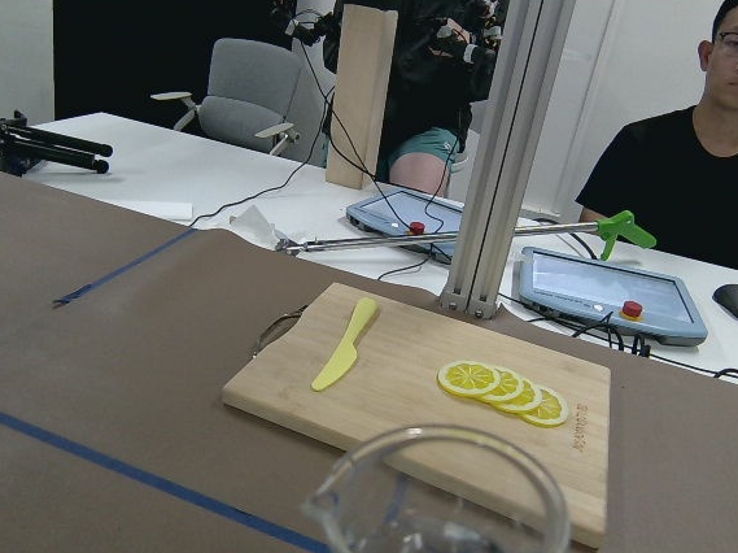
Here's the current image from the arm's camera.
How far is the spot at pixel (297,277) from where the picture was taken?
(A) 1519 mm
(B) 763 mm
B
Which of these is closer to the viewer: the spot at pixel (300,348) or the spot at pixel (697,332)?
(A) the spot at pixel (697,332)
(B) the spot at pixel (300,348)
B
depth of the spot at pixel (593,175)
(A) 4987 mm
(B) 2717 mm
(C) 9154 mm
(D) 1480 mm
D
How far is the spot at pixel (523,288) from where the picture was taken?
(A) 996 mm
(B) 2136 mm
A
Which sits closer to the camera, the spot at pixel (278,214) or the spot at pixel (346,344), in this frame?
(A) the spot at pixel (346,344)
(B) the spot at pixel (278,214)
A
So how far is the spot at pixel (346,344) from the spot at pixel (278,214)?
(A) 1047 mm
(B) 656 mm
B
What's the length of the vector from the spot at pixel (300,348) to the spot at pixel (297,277)?
(A) 1847 mm
(B) 182 mm
(C) 394 mm
(D) 853 mm
B
